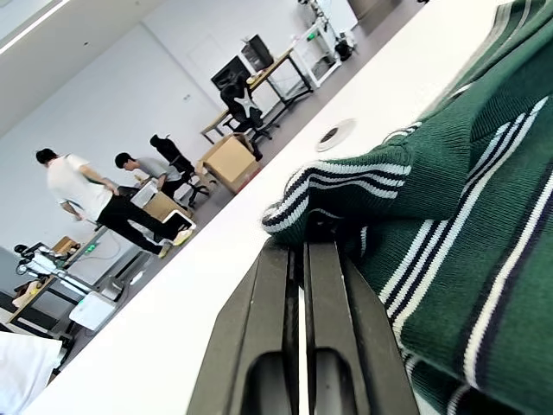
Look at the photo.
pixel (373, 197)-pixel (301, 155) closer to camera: pixel (373, 197)
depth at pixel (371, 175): 82 millimeters
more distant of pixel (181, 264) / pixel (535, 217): pixel (181, 264)
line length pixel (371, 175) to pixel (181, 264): 490 millimeters
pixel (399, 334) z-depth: 80 millimeters
